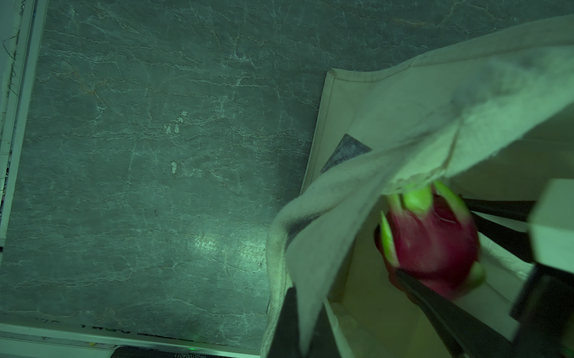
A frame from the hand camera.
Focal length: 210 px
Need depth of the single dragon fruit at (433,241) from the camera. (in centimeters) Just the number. 16.4
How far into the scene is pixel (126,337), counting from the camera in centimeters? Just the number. 31.8
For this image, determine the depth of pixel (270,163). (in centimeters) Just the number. 31.0
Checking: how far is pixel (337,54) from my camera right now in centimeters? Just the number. 30.1
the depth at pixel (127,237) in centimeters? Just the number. 30.1
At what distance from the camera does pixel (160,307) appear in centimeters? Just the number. 31.8
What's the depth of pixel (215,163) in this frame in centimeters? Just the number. 30.2
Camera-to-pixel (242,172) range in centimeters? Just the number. 30.7
